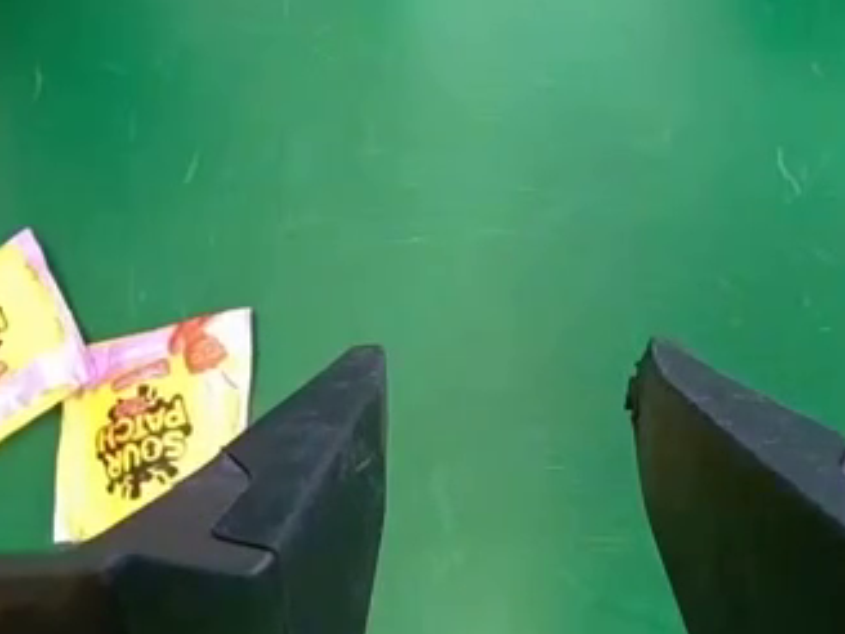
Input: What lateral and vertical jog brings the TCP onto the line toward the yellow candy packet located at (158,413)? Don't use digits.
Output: five inches left and five inches down
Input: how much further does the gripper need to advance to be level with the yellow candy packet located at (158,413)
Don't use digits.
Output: seven inches
